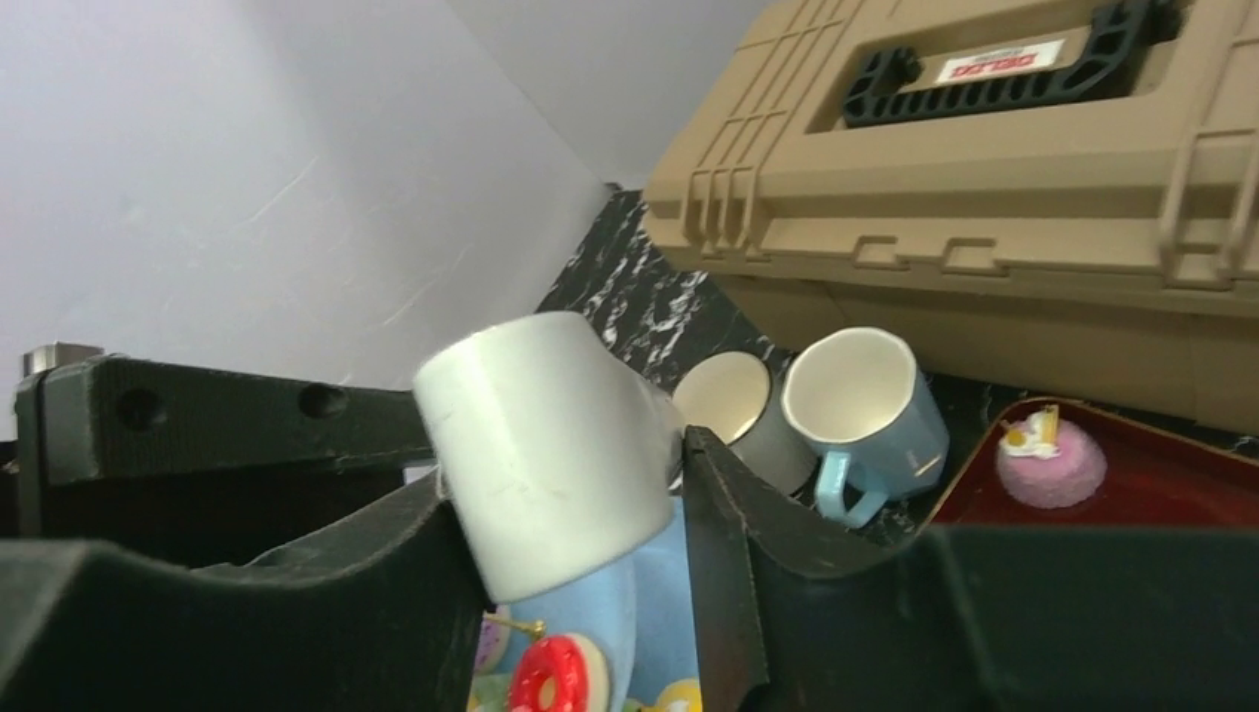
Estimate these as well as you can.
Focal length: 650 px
If the arm was aimed at the white mug at (553, 426) but stopped at the light-blue mug at (858, 404), on which side of its target did it miss, left or right?
A: right
B: left
A
Suppose a robot must pull the tan toolbox at (955, 174), not push it, so it lines up with the image centre. Which side of the tan toolbox at (955, 174) should the gripper hold, right or left?
A: left
B: right
A
Seen from the camera, which direction should I sweep my arm to get from the light-blue mug at (858, 404) over to the white mug at (553, 426): right or left?
A: right
B: left
B
Compared with the white mug at (553, 426), does the light-blue mug at (858, 404) need the focus ring turned more toward infinity?
A: yes
B: no
A
